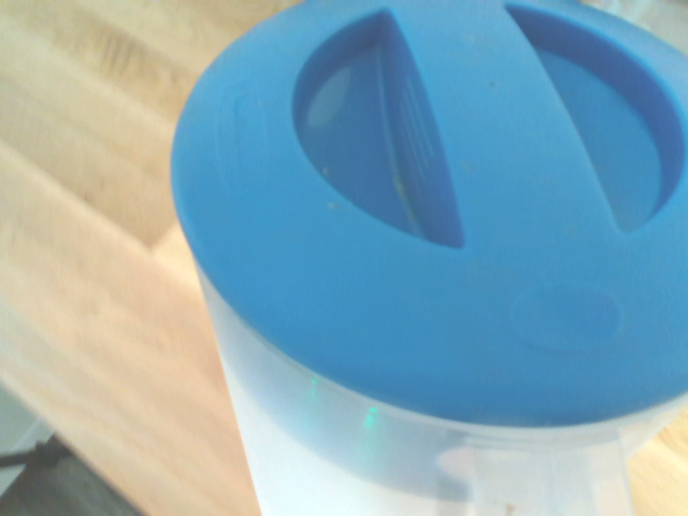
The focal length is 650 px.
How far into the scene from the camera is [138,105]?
0.57 metres

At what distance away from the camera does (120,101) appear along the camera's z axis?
0.58 metres

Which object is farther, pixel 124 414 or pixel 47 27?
pixel 47 27

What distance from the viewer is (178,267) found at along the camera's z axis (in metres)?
0.52

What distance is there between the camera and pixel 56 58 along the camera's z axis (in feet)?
1.97

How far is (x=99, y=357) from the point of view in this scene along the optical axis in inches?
19.79

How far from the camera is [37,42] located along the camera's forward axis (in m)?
0.61

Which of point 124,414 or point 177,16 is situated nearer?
point 124,414

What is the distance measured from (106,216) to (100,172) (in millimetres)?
42

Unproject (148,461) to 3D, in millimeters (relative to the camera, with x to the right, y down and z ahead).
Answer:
(-141, 151, 473)

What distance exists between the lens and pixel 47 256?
53.6 centimetres

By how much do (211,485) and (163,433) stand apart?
2.04 inches

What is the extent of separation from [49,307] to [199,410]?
0.496ft

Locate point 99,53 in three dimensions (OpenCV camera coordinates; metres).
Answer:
(-0.222, -0.180, 0.596)

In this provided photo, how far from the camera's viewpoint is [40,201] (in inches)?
21.78

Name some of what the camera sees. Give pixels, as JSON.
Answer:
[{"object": "blue lid", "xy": [430, 215]}]

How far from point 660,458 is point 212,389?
0.31m

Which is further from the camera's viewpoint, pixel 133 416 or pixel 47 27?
pixel 47 27
